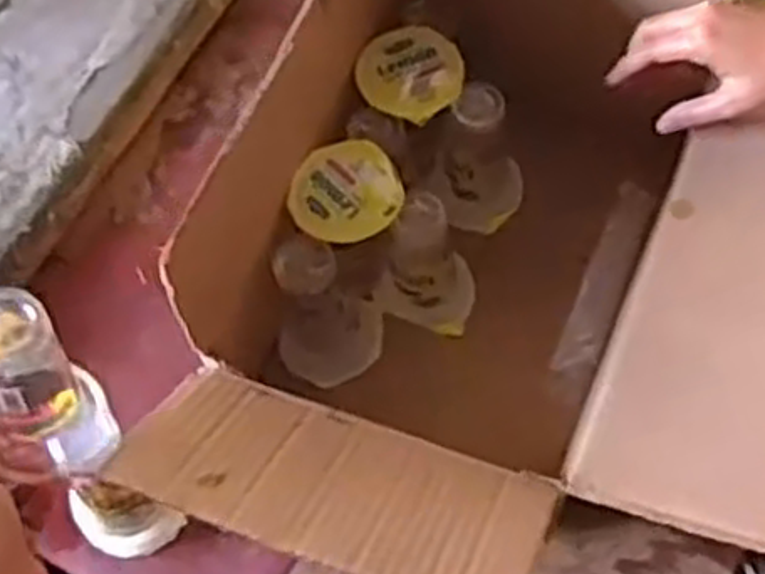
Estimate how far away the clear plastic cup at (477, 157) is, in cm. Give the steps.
Edges: (466, 85), (498, 230)
True size ≈ 11.0 cm
Size in pixels = √((498 − 466)² + (230 − 85)²) = 148 px
Focal length ≈ 1110 px
Depth = focal length × true size / size in pixels = 1110 × 11.0 / 148 = 82.5 cm
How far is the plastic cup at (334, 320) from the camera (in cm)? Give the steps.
Edges: (323, 243), (324, 389)
True size ≈ 10.2 cm
Size in pixels = √((324 − 323)² + (389 − 243)²) = 146 px
Depth = focal length × true size / size in pixels = 1110 × 10.2 / 146 = 77.5 cm
